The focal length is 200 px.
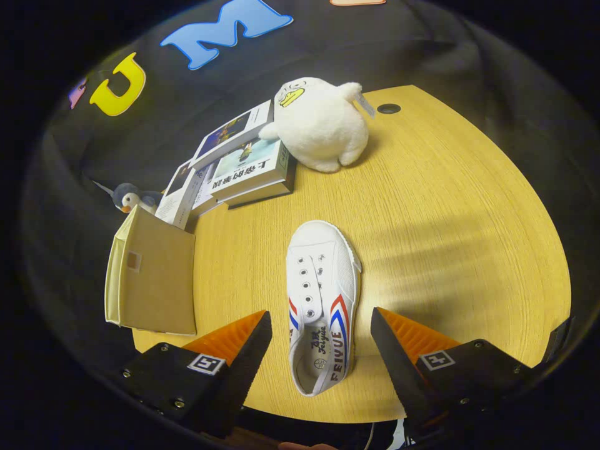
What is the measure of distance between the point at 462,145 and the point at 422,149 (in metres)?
0.09

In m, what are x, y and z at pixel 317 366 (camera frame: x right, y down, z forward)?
(0.015, 0.182, 0.178)

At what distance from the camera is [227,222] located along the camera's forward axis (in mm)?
426

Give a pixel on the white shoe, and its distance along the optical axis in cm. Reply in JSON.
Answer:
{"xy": [321, 294], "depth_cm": 20.9}

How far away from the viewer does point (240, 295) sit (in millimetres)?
325

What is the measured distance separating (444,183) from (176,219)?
54.5 cm

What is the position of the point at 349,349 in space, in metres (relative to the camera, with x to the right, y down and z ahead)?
(0.050, 0.155, 0.180)

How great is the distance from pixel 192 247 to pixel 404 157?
49.6 cm

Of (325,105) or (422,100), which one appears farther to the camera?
(422,100)

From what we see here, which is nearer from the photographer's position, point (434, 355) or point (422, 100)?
point (434, 355)

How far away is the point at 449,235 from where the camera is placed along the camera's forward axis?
21.3cm

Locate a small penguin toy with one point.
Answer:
[129, 197]

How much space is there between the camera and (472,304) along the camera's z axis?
162mm

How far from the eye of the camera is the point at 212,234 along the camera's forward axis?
1.427ft

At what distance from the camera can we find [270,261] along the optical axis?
12.92 inches

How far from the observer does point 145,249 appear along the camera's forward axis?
1.028 feet

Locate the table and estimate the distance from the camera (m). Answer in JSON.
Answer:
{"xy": [445, 206], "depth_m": 0.231}

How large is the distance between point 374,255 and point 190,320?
384mm

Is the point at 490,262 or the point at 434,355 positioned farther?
the point at 490,262

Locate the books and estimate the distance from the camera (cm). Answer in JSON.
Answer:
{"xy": [239, 168], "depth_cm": 36.8}

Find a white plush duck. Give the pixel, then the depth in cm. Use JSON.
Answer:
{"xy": [321, 122], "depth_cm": 26.0}

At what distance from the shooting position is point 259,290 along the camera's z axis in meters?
0.31
